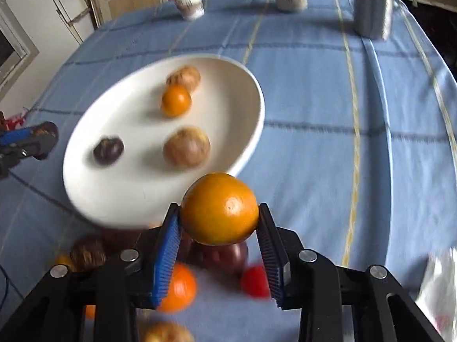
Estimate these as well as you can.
Question: If the textured metal bottle at (367, 15) started tipping sideways toward the smooth orange at (219, 206), which side of the textured metal bottle at (367, 15), left or right as the camera sees it, would need a brace?
Answer: left

Question: Would it be correct to say the textured metal bottle at (367, 15) sits farther from the lens than the smooth orange at (219, 206)?
Answer: yes

Question: Is it wrong to say that the textured metal bottle at (367, 15) sits left of the smooth orange at (219, 206) from the camera's point of view?
Answer: yes

